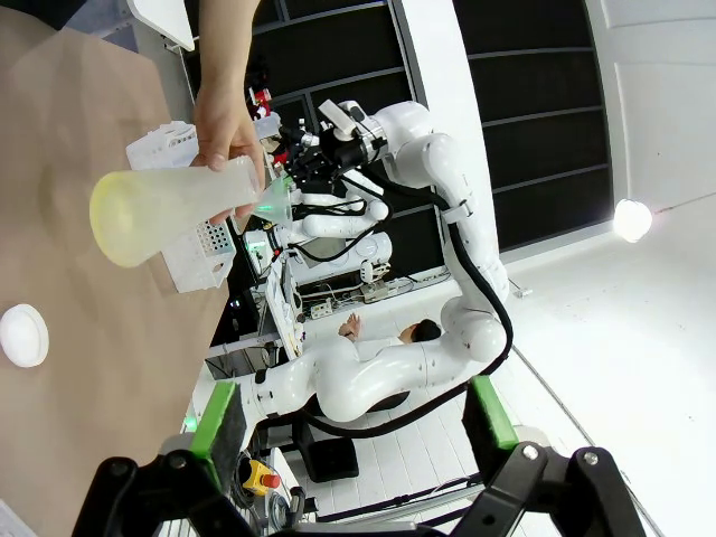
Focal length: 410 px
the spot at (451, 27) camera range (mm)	3573
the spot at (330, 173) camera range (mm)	710
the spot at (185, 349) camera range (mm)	615
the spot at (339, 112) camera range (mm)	639
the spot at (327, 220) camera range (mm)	1905
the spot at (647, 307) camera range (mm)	3338
